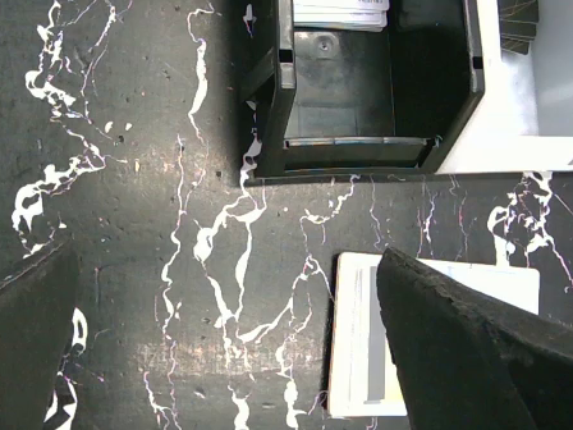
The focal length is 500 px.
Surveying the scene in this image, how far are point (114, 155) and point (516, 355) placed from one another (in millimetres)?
259

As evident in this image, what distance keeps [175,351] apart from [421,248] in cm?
18.0

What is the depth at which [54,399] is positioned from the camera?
0.279 m

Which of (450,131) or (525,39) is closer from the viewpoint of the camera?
(450,131)

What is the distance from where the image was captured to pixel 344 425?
1.106ft

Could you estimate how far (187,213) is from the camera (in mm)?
306

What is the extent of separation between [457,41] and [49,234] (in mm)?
259

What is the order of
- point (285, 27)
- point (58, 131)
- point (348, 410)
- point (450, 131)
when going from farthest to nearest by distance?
point (348, 410)
point (450, 131)
point (58, 131)
point (285, 27)

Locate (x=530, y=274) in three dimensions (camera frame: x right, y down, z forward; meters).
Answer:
(0.176, 0.043, 0.385)

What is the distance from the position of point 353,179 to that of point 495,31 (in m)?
0.121

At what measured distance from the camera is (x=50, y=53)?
281mm

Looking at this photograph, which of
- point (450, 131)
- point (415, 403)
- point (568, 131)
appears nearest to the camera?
point (415, 403)

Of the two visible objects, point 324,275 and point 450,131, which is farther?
point 324,275

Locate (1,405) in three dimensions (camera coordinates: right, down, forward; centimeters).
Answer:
(-5.7, 3.8, 9.6)

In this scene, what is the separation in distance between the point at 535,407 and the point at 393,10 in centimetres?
31.9

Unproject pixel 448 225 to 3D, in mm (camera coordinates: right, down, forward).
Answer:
(113, 7, 367)

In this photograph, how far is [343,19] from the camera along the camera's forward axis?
0.332m

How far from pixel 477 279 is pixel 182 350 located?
21.1 cm

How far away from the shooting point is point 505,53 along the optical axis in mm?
384

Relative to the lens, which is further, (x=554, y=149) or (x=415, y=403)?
(x=554, y=149)

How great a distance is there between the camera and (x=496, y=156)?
0.335 m

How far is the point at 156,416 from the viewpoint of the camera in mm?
298

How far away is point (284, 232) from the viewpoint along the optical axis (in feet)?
1.073
